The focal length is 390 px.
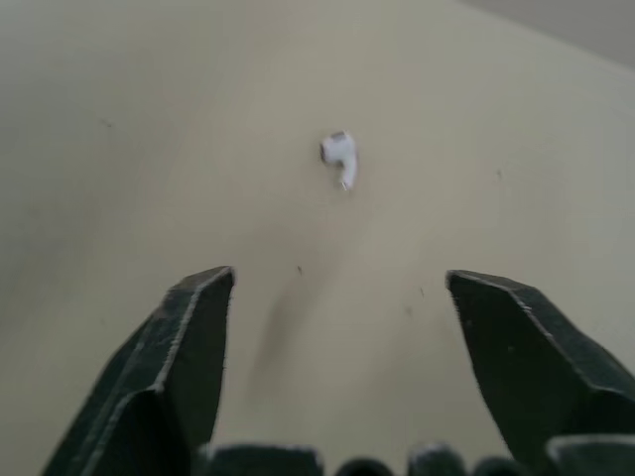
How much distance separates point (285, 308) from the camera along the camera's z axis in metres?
0.136

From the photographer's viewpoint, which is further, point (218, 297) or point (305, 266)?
point (305, 266)

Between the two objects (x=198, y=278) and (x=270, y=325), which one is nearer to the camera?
(x=198, y=278)

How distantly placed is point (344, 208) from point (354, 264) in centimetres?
2.6

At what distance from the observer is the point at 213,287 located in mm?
86

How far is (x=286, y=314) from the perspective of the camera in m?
0.135

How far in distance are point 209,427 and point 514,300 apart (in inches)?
2.49

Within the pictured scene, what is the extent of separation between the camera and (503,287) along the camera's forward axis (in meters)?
0.079

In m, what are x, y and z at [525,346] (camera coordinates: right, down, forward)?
(0.038, 0.020, 0.071)

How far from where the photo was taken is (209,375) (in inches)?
3.01

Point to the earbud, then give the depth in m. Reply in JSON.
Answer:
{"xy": [339, 155], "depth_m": 0.173}

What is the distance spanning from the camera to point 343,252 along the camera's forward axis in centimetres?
15.1

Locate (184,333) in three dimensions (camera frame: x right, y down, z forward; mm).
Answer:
(-23, 16, 66)

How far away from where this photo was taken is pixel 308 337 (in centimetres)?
13.1

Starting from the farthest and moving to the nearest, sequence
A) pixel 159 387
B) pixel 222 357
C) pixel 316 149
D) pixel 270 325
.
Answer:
pixel 316 149 → pixel 270 325 → pixel 222 357 → pixel 159 387

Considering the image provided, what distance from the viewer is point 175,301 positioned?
0.073m
